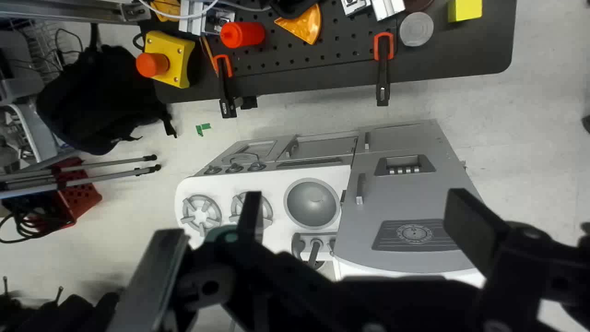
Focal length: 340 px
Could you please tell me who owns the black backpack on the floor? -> Sorry, the photo can't tell me.
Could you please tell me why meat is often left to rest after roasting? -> Resting helps the meat hold on to its juices when it is sliced.
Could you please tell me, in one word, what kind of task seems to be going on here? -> Manipulation
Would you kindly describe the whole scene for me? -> The view looks down past dark gripper fingers at a white and grey toy kitchen with burners, a round sink and a faucet. Beyond it is a black pegboard table holding orange, yellow and metallic items, with clamps at its edge. A black backpack, some metal poles and a red crate are on the pale floor to the left.
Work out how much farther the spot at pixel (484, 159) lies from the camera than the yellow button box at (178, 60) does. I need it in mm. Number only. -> 695
